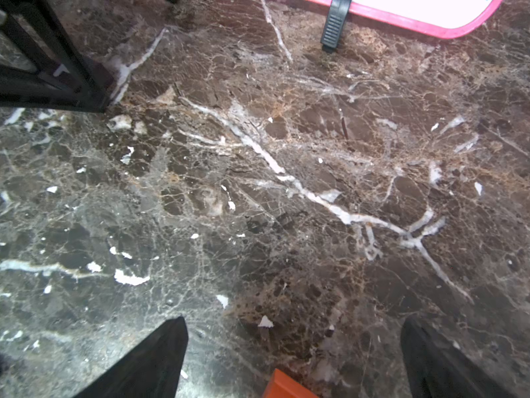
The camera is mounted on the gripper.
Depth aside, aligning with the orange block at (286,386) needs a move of 0.3cm to the left and 4.0cm down.
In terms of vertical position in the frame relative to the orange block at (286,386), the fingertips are further up.
